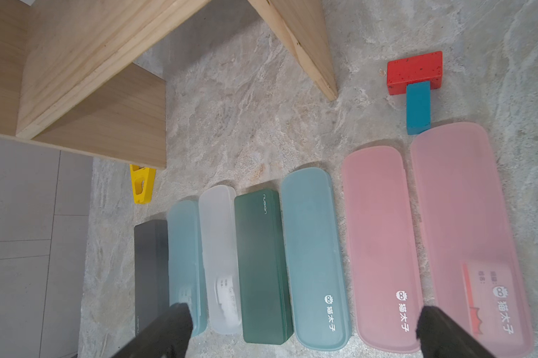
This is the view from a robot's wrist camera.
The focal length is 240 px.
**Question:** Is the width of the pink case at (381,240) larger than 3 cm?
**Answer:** Yes.

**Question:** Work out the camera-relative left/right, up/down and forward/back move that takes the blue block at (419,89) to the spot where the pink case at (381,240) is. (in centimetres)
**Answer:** left: 3.8; down: 16.8; forward: 1.9

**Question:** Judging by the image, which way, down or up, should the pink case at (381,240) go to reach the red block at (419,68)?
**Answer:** up

